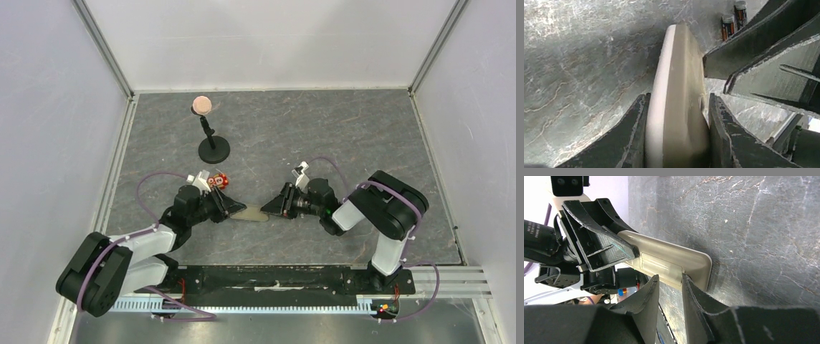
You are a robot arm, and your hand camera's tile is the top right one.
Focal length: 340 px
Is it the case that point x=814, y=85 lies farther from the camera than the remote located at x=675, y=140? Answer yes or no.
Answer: yes
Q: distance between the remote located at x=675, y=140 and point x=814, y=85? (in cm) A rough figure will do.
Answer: 15 cm
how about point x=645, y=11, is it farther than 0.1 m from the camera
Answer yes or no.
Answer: yes
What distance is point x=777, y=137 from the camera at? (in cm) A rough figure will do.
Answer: 49 cm
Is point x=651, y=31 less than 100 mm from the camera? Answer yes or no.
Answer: no
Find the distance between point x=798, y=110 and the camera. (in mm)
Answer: 217 mm
